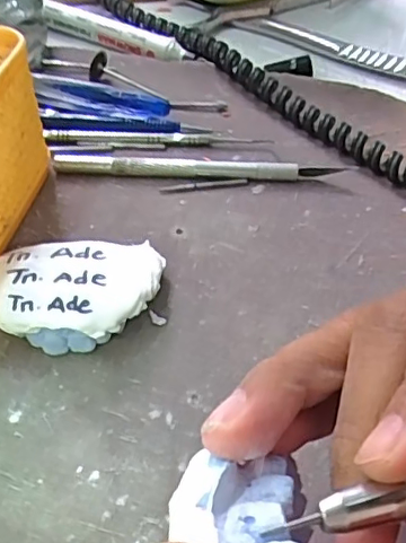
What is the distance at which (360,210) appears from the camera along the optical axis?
0.284 metres

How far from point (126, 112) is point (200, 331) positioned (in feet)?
0.455

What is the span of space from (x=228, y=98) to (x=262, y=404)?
0.812 ft

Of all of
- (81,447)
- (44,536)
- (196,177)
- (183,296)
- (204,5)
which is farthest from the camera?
(204,5)

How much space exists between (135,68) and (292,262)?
171mm

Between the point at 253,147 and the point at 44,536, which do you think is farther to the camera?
the point at 253,147

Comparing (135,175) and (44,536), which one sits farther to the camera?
(135,175)

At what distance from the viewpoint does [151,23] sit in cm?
39.1

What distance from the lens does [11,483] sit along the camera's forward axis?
0.197 m

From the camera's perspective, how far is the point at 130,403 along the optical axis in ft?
0.713

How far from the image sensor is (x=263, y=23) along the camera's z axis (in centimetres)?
40.3

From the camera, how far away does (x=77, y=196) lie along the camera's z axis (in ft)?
0.958

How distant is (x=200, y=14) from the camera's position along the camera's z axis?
421 millimetres

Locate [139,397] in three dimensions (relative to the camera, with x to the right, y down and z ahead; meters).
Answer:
(-0.023, 0.045, 0.219)

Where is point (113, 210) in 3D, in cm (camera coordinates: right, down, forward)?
(-4.1, -2.7, 28.5)

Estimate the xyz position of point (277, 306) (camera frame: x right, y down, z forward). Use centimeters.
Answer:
(3.0, 1.4, 24.7)

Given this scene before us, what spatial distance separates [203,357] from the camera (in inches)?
9.06

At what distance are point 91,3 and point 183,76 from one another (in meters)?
0.109

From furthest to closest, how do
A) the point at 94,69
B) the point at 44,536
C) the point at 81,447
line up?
1. the point at 94,69
2. the point at 81,447
3. the point at 44,536

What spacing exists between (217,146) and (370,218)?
8.6 centimetres

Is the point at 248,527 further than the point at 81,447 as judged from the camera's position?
No

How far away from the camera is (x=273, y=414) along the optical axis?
128mm

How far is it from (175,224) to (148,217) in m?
0.013
